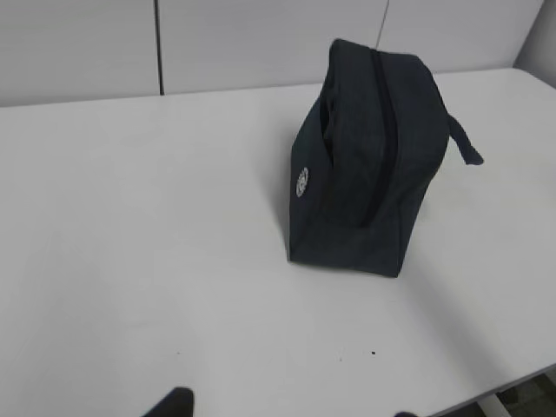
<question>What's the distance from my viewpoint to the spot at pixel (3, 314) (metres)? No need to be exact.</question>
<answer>0.33 m</answer>
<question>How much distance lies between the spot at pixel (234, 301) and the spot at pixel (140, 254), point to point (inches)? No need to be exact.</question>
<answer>4 in</answer>
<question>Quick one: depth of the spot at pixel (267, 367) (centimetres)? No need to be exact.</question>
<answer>32 cm</answer>
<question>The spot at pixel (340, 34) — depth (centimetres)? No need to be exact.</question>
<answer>60 cm</answer>
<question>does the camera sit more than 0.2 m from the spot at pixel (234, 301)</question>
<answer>yes</answer>
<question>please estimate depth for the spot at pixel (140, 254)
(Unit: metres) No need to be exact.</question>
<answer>0.38 m</answer>
